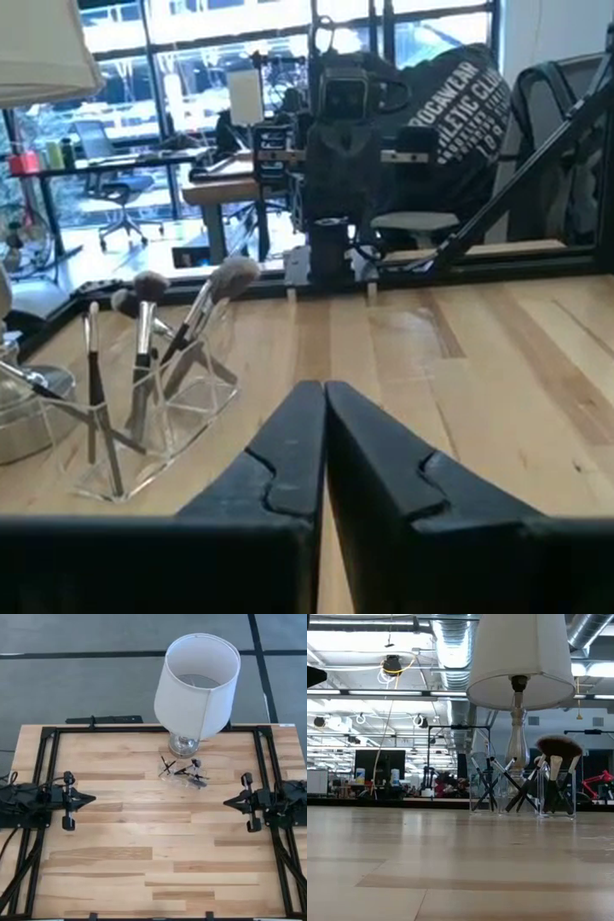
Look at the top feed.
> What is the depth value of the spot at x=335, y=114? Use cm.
around 58.3cm
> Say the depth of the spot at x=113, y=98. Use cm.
around 432.8cm
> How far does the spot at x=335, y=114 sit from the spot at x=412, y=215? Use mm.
around 877mm
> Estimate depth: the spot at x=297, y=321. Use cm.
around 67.6cm
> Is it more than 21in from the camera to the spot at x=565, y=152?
yes
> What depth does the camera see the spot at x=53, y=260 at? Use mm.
around 4310mm
